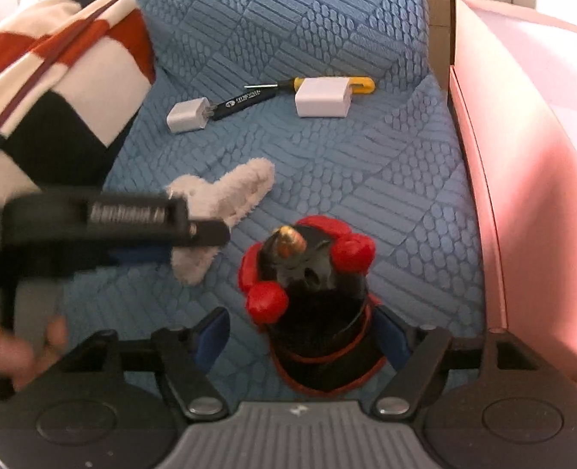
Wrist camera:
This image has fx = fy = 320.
**What's the range from the camera to the spot at pixel (370, 220) (cm)? Reply in plain English.**
The z-distance from the camera to the spot at pixel (370, 220) is 23.0 cm.

**Camera-to-spot at pixel (140, 155) range (cm)? Reply in plain English.**
The distance between the camera and the spot at pixel (140, 155) comes out to 35.1 cm.

**How far is the pink box at (544, 178) from me, looking through this camera (cm)? Reply in plain English.**
The camera sees the pink box at (544, 178) at a depth of 9.7 cm.

**whats closer to the camera the spot at pixel (522, 38) or the spot at pixel (59, 144)
Reply in plain English.**
Of the spot at pixel (59, 144) and the spot at pixel (522, 38), the one nearer the lens is the spot at pixel (522, 38).

